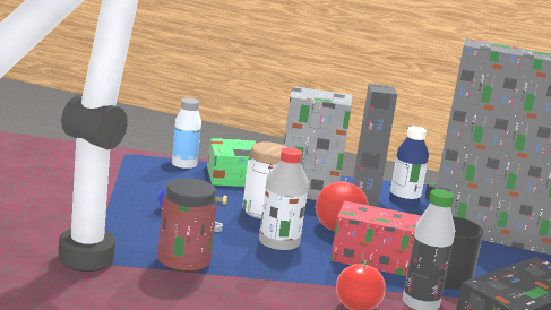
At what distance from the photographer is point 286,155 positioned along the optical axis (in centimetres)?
142.1

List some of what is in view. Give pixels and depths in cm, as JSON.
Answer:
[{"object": "bottle", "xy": [187, 135], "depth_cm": 168.8}, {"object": "box", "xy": [514, 140], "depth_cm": 151.3}]

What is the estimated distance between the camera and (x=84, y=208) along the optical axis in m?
1.30

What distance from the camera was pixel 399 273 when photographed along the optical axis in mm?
1421

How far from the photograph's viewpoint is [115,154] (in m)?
1.73

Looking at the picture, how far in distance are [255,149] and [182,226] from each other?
0.24 m

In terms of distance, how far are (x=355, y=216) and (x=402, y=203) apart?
0.26 meters

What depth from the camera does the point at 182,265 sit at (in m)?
1.34

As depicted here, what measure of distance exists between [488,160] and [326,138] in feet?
0.85

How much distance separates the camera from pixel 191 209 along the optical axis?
1.31 meters

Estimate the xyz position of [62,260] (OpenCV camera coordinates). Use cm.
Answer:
(-28.0, 13.9, 132.1)

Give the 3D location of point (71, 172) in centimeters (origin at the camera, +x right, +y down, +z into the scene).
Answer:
(-33.0, 2.9, 163.0)

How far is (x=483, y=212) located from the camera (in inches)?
61.38

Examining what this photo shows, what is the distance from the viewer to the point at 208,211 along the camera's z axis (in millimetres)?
1325
